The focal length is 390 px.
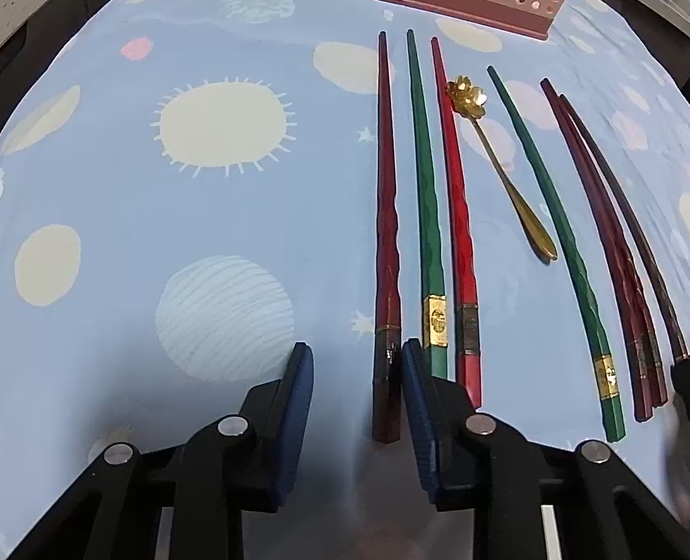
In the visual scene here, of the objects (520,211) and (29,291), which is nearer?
(29,291)

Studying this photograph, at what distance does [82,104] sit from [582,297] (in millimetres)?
269

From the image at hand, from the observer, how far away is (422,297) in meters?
0.14

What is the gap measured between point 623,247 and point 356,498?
0.19m

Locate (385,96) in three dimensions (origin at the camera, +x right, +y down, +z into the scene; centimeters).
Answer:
(2.2, -9.8, 19.1)

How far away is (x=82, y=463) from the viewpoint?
0.10 m

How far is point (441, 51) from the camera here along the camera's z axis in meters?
0.23

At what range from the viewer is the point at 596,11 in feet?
1.28

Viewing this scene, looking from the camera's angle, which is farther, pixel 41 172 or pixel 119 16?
pixel 119 16

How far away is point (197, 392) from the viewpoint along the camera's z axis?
117mm

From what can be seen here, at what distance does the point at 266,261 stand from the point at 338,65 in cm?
13.0

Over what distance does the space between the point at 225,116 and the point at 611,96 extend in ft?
1.05

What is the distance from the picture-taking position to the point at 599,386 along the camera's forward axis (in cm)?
14.0

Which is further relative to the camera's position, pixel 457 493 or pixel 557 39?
pixel 557 39

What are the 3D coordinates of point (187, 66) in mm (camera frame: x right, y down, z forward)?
(-88, -116, 178)

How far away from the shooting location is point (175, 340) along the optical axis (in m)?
0.12

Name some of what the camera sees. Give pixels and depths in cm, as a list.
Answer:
- gold spoon [499,170]: 18.4 cm
- blue tablecloth [133,220]: 13.8 cm
- dark red chopstick [386,245]: 15.3 cm

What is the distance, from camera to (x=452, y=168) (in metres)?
0.17
